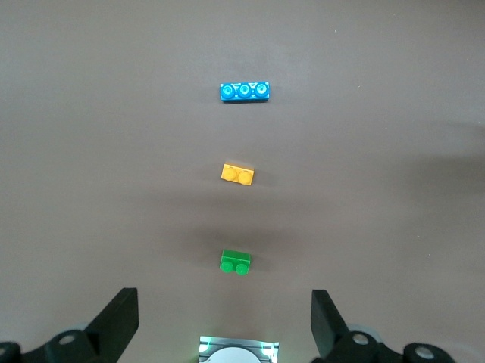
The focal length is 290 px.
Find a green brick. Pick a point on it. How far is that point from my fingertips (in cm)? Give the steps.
Where the fingertips would meet: pixel (226, 295), depth ~ 16.4 cm
Green brick: pixel (236, 262), depth ~ 63.3 cm
Ahead = object depth - fingertip depth = 63.3 - 16.4 = 46.9 cm
Right of the fingertips ~ -0.7 cm
Down from the fingertips ~ 10.4 cm
Distance = sqrt(ahead**2 + right**2 + down**2) = sqrt(46.9**2 + (-0.7)**2 + 10.4**2) = 48.0 cm
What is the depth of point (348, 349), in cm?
10.0
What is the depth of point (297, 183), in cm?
63.8
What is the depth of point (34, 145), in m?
0.626
